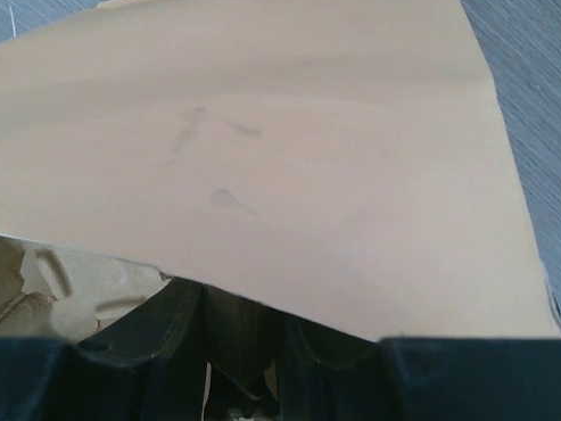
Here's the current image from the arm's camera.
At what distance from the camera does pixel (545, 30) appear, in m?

0.297 m

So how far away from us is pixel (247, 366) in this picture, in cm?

11.1 cm

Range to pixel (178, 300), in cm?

9.7 cm

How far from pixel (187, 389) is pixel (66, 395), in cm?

5.2 cm

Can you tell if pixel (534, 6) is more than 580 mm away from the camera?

No

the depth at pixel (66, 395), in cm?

3.8 cm

